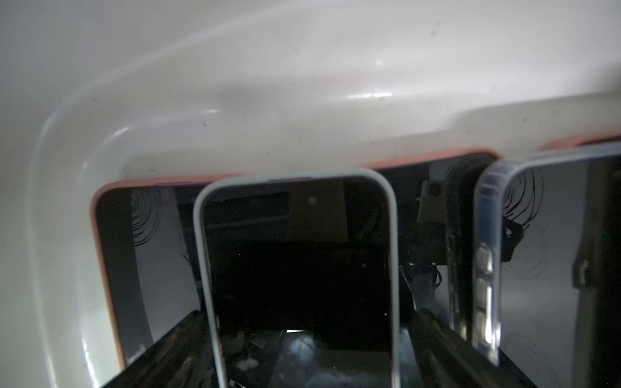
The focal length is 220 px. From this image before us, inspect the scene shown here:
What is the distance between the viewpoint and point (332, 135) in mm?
97

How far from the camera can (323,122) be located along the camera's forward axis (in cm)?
9.6

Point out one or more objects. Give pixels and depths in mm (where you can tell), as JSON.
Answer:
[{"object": "clear-cased phone", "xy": [538, 252]}, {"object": "pale-blue-cased phone", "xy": [299, 268], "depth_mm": 80}, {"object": "coral-cased phone", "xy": [114, 268], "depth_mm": 91}]

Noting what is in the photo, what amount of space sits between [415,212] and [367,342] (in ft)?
0.168

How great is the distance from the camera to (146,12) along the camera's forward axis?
8.9cm

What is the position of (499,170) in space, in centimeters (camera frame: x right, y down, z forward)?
(7.1, -0.9, 8.0)

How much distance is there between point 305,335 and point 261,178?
0.059 m

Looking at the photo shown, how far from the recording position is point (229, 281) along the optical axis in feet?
0.267

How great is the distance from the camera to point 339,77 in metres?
0.094

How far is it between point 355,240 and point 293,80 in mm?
68

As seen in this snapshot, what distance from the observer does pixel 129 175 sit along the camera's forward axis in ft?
0.325

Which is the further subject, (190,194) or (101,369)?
(101,369)

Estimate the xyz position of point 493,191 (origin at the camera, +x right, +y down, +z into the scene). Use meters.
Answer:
(0.068, -0.002, 0.079)

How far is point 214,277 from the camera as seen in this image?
0.081 m

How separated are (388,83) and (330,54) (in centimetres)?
2.7

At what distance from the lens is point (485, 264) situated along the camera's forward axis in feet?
0.276
